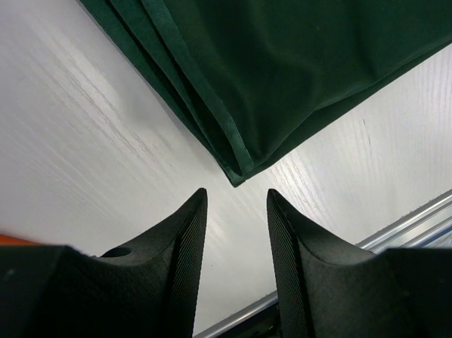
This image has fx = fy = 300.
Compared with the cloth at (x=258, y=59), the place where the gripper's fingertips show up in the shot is lower.
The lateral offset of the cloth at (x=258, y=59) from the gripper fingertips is 1.2 centimetres to the right.
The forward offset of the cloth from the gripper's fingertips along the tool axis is 5.6 centimetres.
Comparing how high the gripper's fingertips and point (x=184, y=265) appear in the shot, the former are higher.
